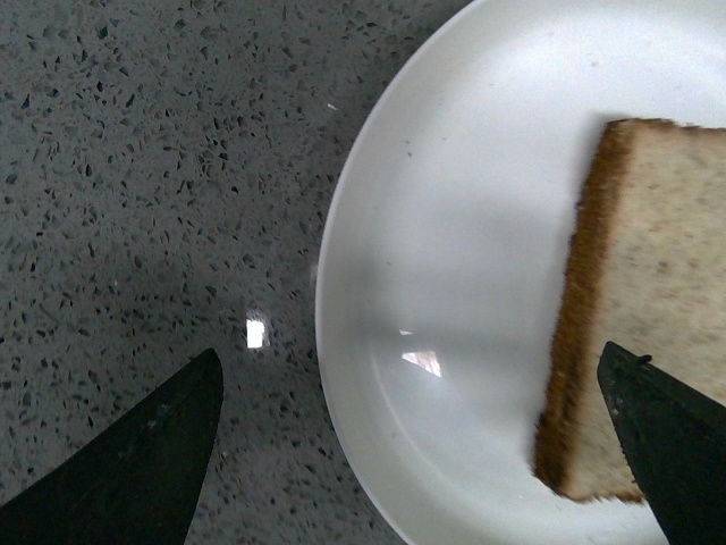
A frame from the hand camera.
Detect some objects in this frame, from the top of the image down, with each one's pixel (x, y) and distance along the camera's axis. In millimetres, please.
1. white plate: [450, 223]; 128 mm
2. bread slice: [646, 270]; 120 mm

